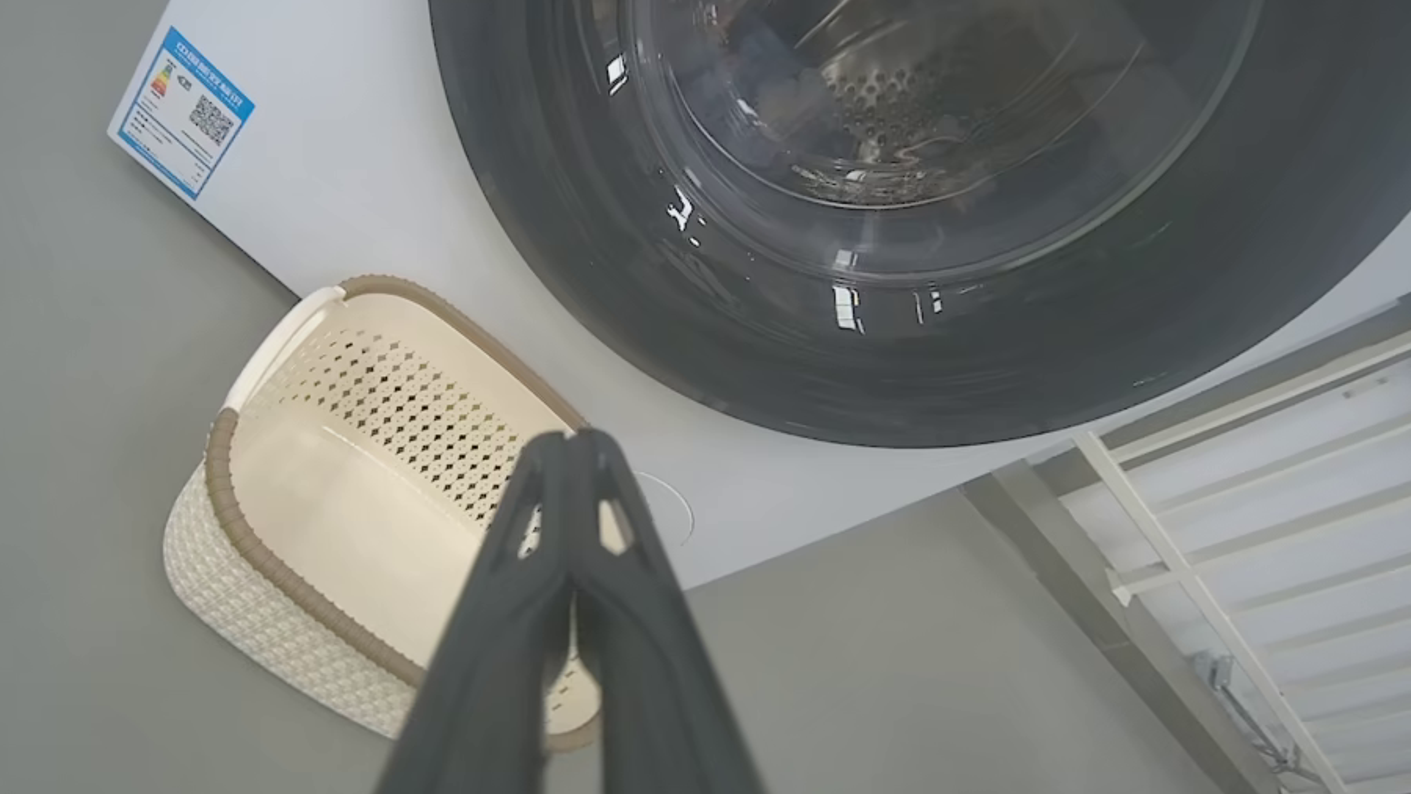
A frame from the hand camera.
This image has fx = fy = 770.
Operator: Width across the small blue label near (192, 110), please. (in m)
Robot: The width across the small blue label near (192, 110) works out to 0.067 meters.
Operator: Pick the nearer of the washing machine near (910, 102) and the small blue label near (192, 110).
Robot: Of the washing machine near (910, 102) and the small blue label near (192, 110), nearest the camera position is the washing machine.
Operator: Distance from the washing machine near (910, 102) to the small blue label near (192, 110)? (in m)
Robot: A straight line from the small blue label near (192, 110) to the washing machine near (910, 102) would be 0.431 meters long.
